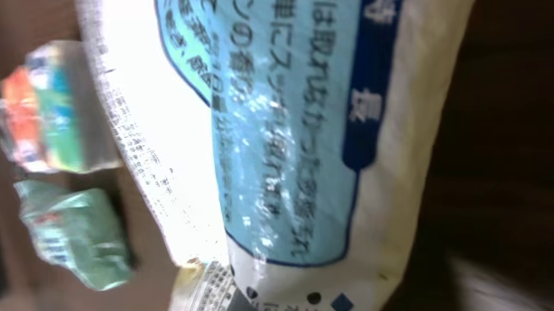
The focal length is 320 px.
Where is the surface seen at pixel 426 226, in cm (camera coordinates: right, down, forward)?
(4.3, 2.0, 9.2)

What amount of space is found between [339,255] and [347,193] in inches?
0.52

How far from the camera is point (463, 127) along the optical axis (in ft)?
0.269

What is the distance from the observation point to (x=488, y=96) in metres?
0.077

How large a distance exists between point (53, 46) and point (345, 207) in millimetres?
186

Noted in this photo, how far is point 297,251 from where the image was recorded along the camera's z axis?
0.211ft

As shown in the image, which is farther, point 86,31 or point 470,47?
point 86,31

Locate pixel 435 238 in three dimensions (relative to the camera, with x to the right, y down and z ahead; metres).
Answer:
(0.045, 0.024, 0.091)

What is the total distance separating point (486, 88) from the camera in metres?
0.077

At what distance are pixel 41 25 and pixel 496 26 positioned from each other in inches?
11.75

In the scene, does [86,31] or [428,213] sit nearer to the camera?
[428,213]

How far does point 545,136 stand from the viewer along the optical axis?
72 mm

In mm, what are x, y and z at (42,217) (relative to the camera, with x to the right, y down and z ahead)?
(-155, 41, 213)

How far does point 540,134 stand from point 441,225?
3.3 cm

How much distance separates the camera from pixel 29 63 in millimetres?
196

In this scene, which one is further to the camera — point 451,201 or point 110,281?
point 110,281

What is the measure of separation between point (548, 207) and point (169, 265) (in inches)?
7.22

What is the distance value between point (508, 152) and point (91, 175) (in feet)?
0.840

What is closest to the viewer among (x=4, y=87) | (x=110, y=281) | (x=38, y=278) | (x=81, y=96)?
(x=81, y=96)

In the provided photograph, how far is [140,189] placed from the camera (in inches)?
7.62

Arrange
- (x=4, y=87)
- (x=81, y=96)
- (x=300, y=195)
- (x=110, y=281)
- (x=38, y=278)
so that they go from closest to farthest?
1. (x=300, y=195)
2. (x=81, y=96)
3. (x=110, y=281)
4. (x=4, y=87)
5. (x=38, y=278)

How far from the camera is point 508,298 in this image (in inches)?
3.21

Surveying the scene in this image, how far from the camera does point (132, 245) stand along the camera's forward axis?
0.220 metres
